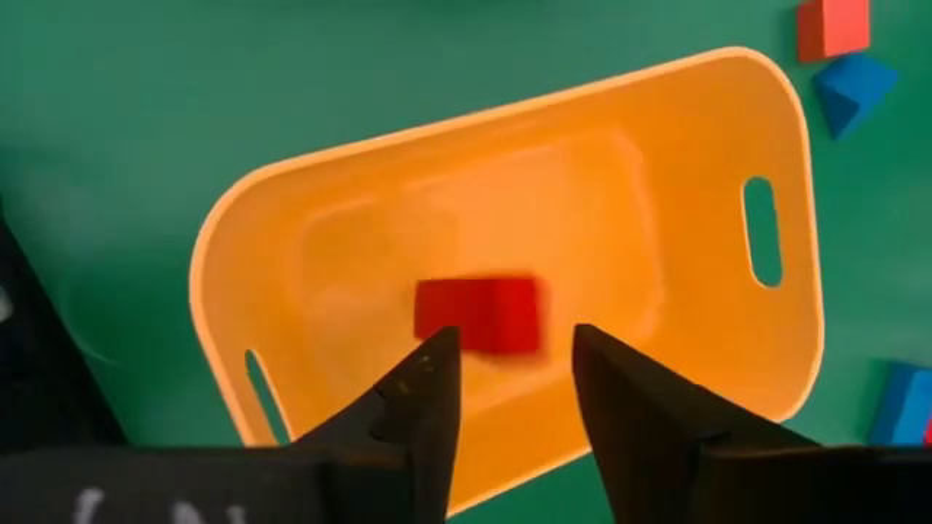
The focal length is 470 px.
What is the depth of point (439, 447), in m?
0.074
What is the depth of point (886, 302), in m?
0.319
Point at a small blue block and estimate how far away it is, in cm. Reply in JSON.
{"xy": [855, 80], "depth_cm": 25.3}
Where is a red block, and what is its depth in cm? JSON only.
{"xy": [833, 21], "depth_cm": 23.9}
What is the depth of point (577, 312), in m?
0.231
